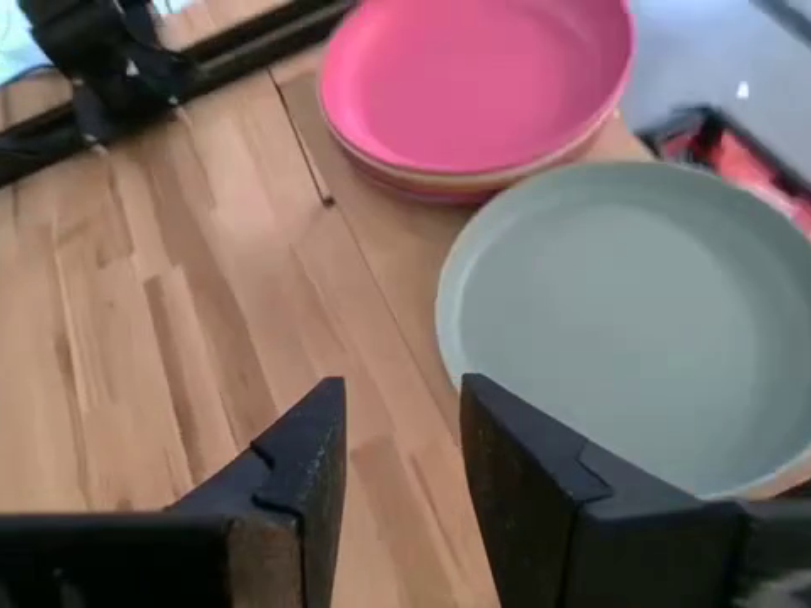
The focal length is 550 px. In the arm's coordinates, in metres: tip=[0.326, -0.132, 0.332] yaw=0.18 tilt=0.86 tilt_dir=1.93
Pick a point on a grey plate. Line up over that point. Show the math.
Grey plate: pixel (644, 303)
Where the gripper would land: (461, 540)
Error right in the image ≈ 0.110 m
Error up in the image ≈ 0.103 m
Image right, in the arm's axes = (cos(yaw), sin(yaw)) = (cos(0.18), sin(0.18)) = (0.984, 0.179)
Image up, in the arm's axes = (-sin(yaw), cos(yaw)) = (-0.179, 0.984)
Move = error right × image right + error up × image up = 0.110 × (0.984, 0.179) + 0.103 × (-0.179, 0.984) = (0.090, 0.121) m
New position = tip + move = (0.326, -0.132) + (0.090, 0.121) = (0.416, -0.011) m
Length of the move = √(0.090² + 0.121²) = 0.151 m
Lined up before the move (within 0.02 m)? 0.151 ≥ 0.02, so no
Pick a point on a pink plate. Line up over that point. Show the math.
Pink plate: pixel (468, 83)
Where the gripper would land: (461, 540)
Error right in the image ≈ 0.034 m
Error up in the image ≈ 0.269 m
Image right, in the arm's axes = (cos(yaw), sin(yaw)) = (cos(0.18), sin(0.18)) = (0.984, 0.179)
Image up, in the arm's axes = (-sin(yaw), cos(yaw)) = (-0.179, 0.984)
Move = error right × image right + error up × image up = 0.034 × (0.984, 0.179) + 0.269 × (-0.179, 0.984) = (-0.015, 0.271) m
New position = tip + move = (0.326, -0.132) + (-0.015, 0.271) = (0.311, 0.139) m
Length of the move = √((-0.015)² + 0.271²) = 0.271 m
Lined up before the move (within 0.02 m)? 0.271 ≥ 0.02, so no
